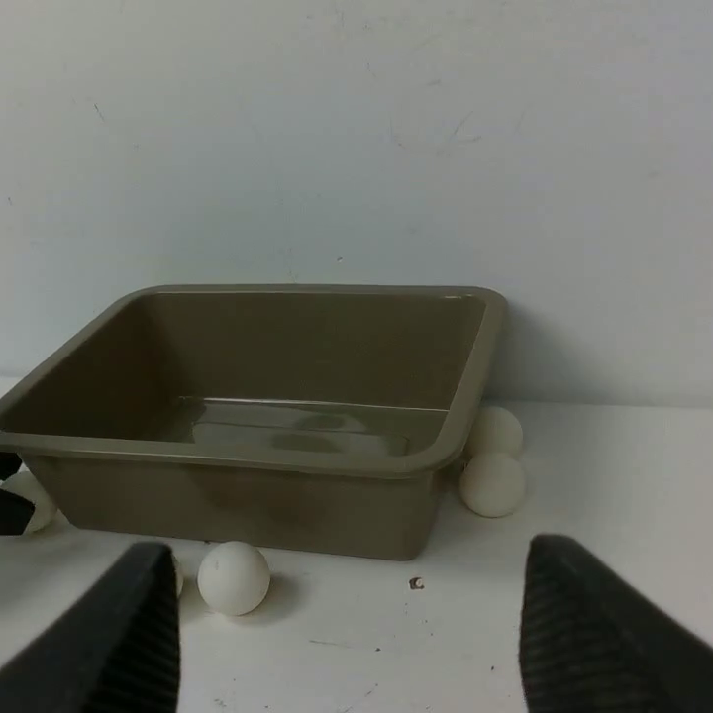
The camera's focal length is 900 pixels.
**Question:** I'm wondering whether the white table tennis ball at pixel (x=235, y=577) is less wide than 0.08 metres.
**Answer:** Yes

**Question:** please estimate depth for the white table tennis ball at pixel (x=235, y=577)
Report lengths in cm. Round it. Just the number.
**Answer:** 50

